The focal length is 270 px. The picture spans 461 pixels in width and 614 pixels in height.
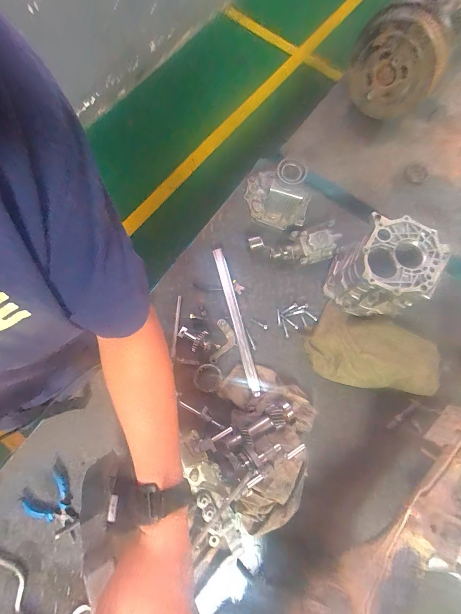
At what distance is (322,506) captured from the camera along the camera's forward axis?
2.096ft

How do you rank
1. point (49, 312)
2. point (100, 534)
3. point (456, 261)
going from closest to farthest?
point (49, 312), point (100, 534), point (456, 261)

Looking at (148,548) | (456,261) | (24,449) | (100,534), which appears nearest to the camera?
(148,548)

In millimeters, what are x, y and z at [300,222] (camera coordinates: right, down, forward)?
(192, -232, 741)

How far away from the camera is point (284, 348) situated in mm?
694

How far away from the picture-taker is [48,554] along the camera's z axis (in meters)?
0.594

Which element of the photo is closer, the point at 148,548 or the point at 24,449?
the point at 148,548

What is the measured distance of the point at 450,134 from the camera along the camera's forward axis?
0.764 meters

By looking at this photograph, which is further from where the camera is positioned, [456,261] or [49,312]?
[456,261]

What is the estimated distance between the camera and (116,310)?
30.6cm

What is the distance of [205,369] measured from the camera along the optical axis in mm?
680

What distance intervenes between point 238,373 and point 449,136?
887 mm

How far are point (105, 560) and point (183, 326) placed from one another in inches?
17.89

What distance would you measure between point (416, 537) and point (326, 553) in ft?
0.773

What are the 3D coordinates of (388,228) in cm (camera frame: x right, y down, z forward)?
(33.9, -16.8, 57.9)

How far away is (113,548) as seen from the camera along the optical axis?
35.0 centimetres

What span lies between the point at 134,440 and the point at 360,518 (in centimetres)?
61.7

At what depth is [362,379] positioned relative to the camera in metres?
0.629

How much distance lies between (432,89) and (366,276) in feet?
1.938

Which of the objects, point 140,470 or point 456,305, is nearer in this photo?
point 140,470

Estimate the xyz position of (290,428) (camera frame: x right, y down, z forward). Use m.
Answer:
(0.140, 0.282, 0.627)

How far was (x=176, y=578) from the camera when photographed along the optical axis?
263 millimetres

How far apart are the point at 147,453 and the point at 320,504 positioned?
0.550 m
